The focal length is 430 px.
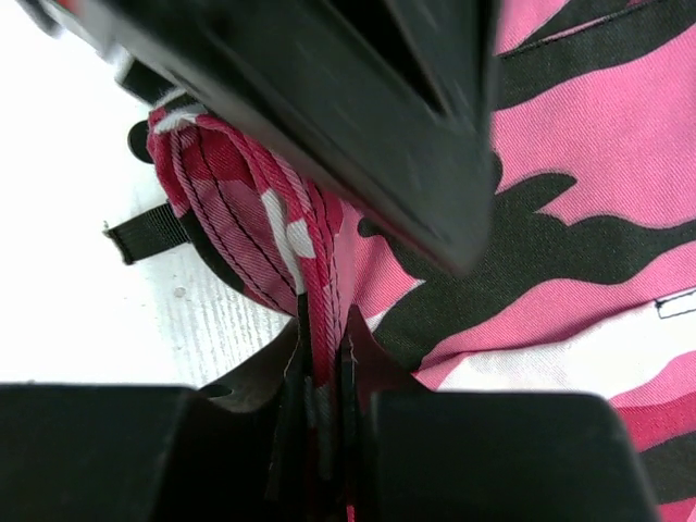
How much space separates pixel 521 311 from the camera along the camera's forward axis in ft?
0.572

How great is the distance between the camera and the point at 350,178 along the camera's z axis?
6.1 cm

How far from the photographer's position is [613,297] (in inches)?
6.83

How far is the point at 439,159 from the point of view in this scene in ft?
0.245

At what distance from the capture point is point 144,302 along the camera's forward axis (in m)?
0.173

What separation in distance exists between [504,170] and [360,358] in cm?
10.8

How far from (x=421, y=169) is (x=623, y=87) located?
0.135 m

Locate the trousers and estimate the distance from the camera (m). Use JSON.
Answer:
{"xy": [587, 185], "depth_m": 0.167}

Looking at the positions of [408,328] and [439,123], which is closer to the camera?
[439,123]

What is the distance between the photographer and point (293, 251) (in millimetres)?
98

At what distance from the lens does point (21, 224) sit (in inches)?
6.74

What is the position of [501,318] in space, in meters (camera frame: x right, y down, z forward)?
(0.063, 0.021, 0.174)

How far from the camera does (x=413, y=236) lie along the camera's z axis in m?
0.076

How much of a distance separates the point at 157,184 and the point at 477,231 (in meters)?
0.136

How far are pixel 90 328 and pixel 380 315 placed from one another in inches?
4.68

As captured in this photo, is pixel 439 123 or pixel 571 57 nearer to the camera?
pixel 439 123

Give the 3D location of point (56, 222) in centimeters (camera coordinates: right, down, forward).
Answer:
(-11.9, -1.8, 17.1)
